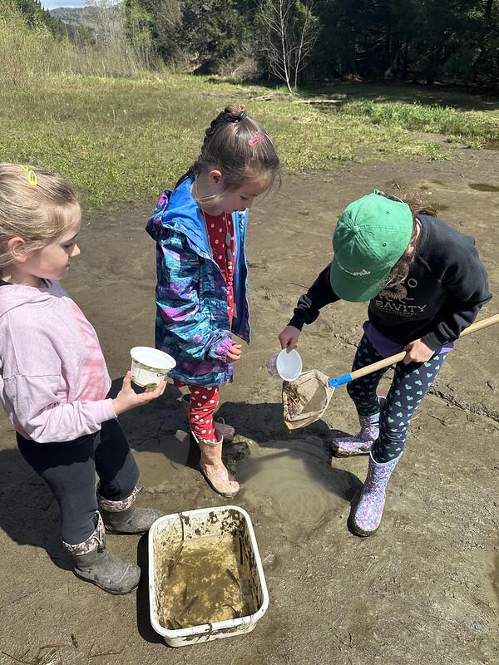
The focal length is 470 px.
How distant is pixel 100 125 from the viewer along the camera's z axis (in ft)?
33.9

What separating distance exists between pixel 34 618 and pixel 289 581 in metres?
1.02

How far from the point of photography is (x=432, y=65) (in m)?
22.1

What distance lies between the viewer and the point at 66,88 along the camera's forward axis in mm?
15641

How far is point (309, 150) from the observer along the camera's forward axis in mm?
8664

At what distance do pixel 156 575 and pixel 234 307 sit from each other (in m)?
1.22

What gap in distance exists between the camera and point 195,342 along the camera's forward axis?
1.95 meters

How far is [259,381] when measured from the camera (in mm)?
3141

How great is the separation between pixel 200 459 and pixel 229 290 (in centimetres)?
95

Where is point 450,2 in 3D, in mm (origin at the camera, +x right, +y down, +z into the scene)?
(7908, -12983, 18516)

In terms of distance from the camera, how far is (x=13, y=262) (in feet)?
4.19

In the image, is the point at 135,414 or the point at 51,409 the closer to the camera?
the point at 51,409

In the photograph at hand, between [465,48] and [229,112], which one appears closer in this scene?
[229,112]

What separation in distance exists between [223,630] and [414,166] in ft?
25.8

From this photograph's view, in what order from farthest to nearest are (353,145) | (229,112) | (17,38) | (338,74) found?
(338,74) → (17,38) → (353,145) → (229,112)

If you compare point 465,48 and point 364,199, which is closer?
point 364,199

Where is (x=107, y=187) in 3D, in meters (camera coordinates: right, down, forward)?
(-1.94, -1.98, 6.42)

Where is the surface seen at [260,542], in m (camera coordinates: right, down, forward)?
(0.05, 0.96, 2.14)

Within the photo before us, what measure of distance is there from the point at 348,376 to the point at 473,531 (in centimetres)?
96

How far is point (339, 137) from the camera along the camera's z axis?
32.4ft

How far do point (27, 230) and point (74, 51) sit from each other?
22384 millimetres

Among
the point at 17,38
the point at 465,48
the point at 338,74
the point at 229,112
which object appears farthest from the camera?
the point at 338,74

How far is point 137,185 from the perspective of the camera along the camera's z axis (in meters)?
6.52
